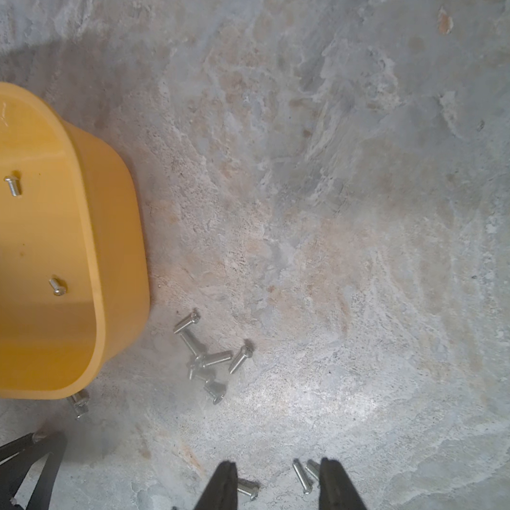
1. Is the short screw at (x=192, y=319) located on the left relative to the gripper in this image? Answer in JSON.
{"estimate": true}
